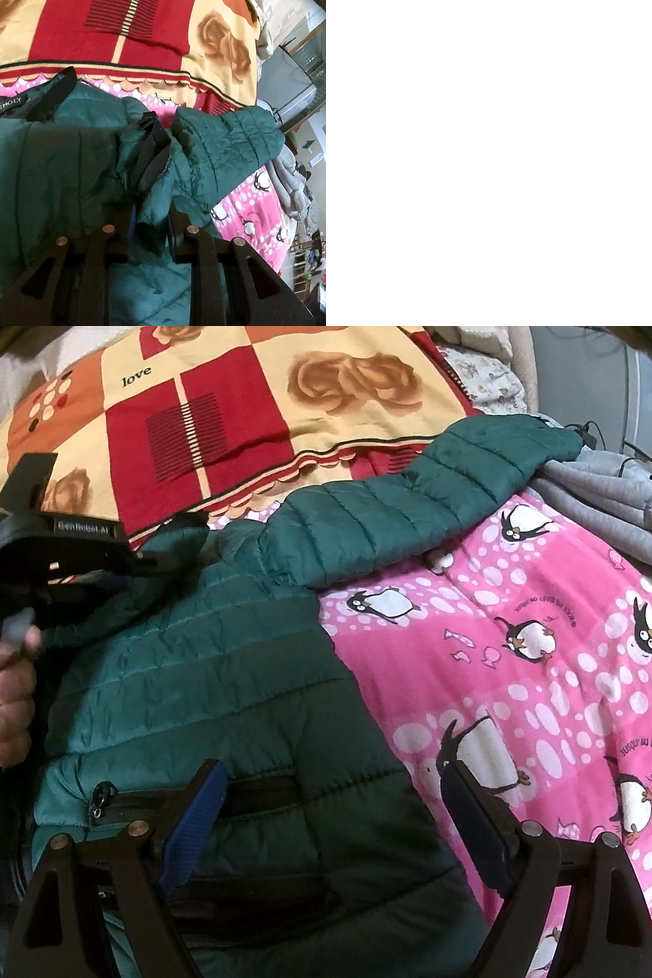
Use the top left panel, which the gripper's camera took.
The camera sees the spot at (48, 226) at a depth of 0.081 meters.
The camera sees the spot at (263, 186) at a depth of 0.306 meters.
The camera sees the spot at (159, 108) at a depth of 0.297 meters.
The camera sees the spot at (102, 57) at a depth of 0.186 meters.
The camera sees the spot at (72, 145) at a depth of 0.119 meters.
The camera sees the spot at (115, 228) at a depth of 0.074 meters.
